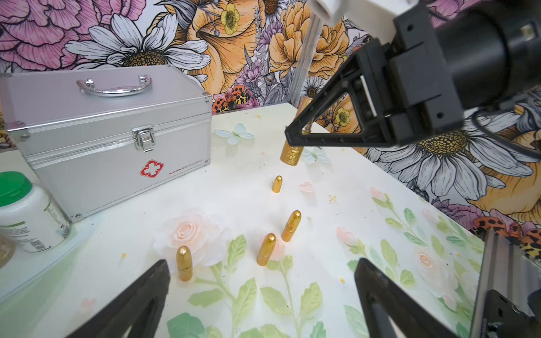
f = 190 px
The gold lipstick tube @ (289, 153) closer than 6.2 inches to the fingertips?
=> yes
